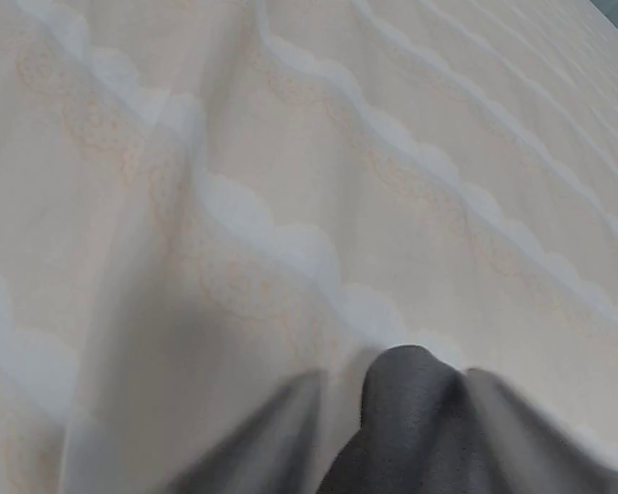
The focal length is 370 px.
Measured from the camera, the spot at pixel (220, 265) is 10.4 centimetres away.
The spot at pixel (568, 306) appears at a camera distance of 14.9 centimetres.
The image puts the spot at pixel (531, 315) at a depth of 13.9 centimetres.
The spot at pixel (389, 11) sits deeper in the scene than the spot at pixel (466, 275), by 5.9 centimetres.
The spot at pixel (86, 288) has a depth from the camera of 8.9 centimetres.
